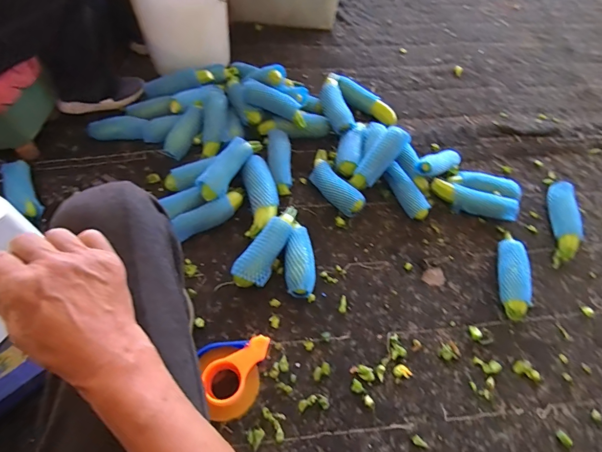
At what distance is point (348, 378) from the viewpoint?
82.2 centimetres

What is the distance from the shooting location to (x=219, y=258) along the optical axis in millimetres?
968

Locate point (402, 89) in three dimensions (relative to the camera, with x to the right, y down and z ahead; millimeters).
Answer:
(365, -488, 1344)

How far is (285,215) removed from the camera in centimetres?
97.4

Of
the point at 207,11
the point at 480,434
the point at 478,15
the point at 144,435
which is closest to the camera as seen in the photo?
the point at 144,435

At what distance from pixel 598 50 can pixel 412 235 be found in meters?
1.28

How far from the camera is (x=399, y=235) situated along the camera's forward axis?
40.22 inches

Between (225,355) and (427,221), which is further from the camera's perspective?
(427,221)

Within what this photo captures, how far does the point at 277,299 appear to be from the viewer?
3.010ft

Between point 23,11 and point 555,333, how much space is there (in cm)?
147.7

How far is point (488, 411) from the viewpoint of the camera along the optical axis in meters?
0.80

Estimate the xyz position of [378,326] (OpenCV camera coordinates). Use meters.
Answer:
(0.184, 0.238, 0.890)

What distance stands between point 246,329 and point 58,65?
92.4 centimetres

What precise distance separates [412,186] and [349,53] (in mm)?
720

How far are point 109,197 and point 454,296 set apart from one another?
0.83 metres

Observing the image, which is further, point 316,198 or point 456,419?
point 316,198

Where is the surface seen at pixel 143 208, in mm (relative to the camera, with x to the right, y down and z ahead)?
(-173, -20, 413)

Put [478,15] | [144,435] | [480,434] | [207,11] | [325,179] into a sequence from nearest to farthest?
[144,435], [480,434], [325,179], [207,11], [478,15]

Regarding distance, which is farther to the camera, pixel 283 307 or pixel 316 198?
pixel 316 198

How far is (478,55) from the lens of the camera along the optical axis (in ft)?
4.85

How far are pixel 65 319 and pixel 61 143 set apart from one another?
3.687 feet

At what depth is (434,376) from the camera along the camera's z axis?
0.83 metres

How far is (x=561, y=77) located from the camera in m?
1.43
